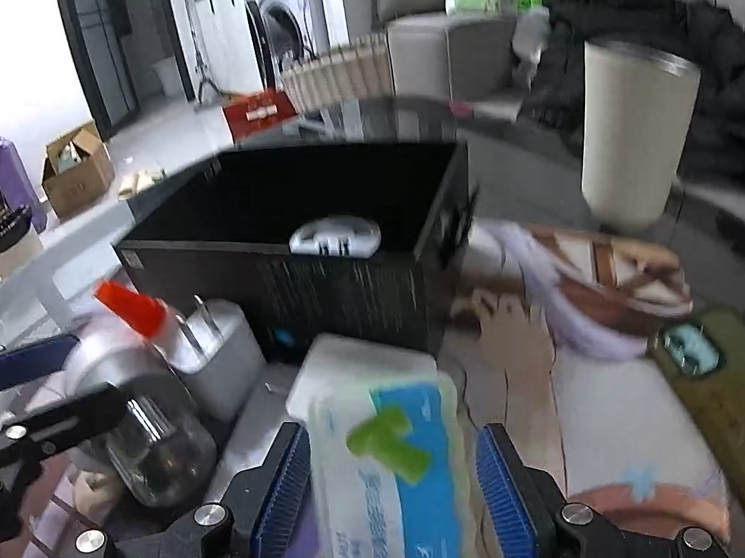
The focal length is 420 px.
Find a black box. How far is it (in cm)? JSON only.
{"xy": [408, 284], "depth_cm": 15.8}
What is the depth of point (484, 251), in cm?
26.5
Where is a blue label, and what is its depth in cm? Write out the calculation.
Pixel: (431, 529)
Opposite edges: (398, 493), (454, 483)
Apparent size = sqrt((454 - 398)**2 + (493 - 483)**2) = 57 px
Physical size ~ 1.8 cm
Depth = focal length * physical size / apparent size = 420 * 1.8 / 57 = 13.3 cm
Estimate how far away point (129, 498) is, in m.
0.17
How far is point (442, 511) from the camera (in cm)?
12.8
